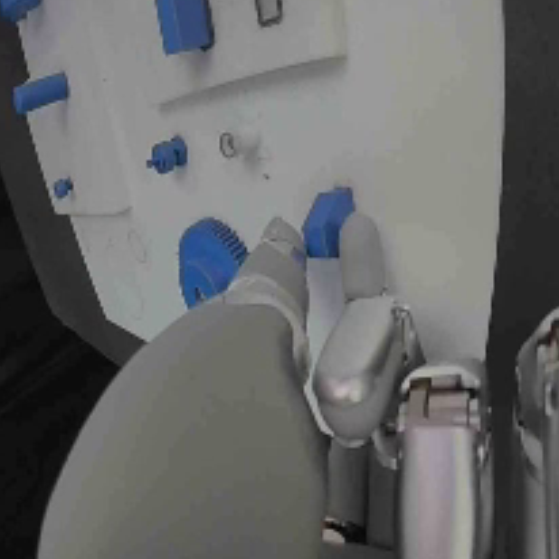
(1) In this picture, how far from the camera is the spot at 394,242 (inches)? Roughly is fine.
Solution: 5 in or so.
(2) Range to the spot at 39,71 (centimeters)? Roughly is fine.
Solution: It's roughly 28 cm from the lens.
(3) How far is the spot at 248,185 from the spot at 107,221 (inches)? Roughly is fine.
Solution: Around 7 in.
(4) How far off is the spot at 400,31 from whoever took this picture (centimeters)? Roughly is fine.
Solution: It's 11 cm away.
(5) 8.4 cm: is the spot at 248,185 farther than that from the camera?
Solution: Yes.
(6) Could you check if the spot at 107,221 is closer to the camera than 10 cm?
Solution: No.
